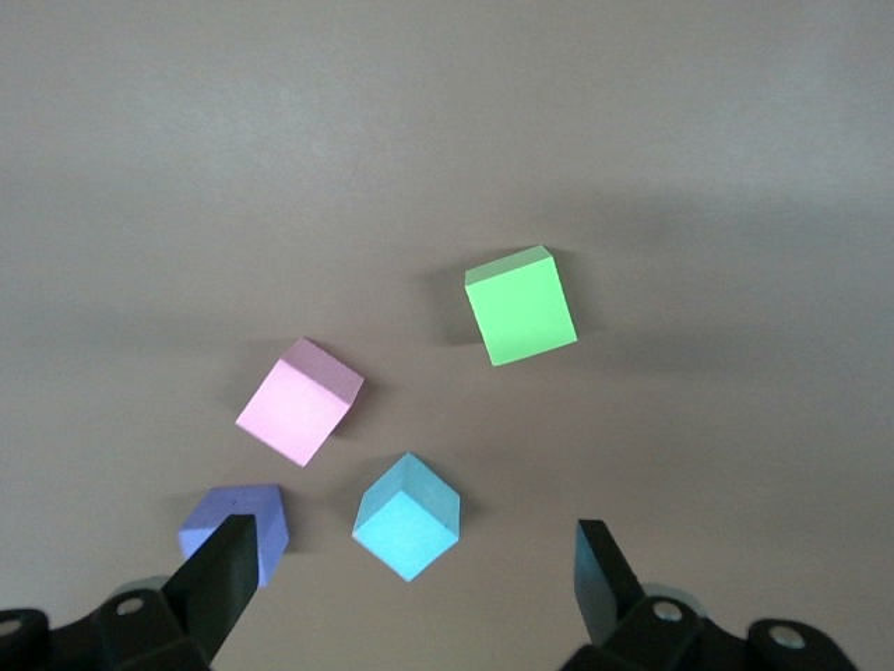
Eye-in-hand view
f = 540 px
finger-to-green block at (517, 297) gap (meters) = 0.219
lateral gap from the fingertips to the light blue block at (408, 516) (meters; count right as positive) = -0.023
required lateral move for the pink block at (309, 390) = left
the purple block at (253, 499) ahead of fingertips along the approach axis (meters) = 0.286
L/R of the purple block at (253, 499) w.r.t. gripper = left
the pink block at (309, 390) vertical offset from gripper line, tool frame (meters; positive means up) = 0.008
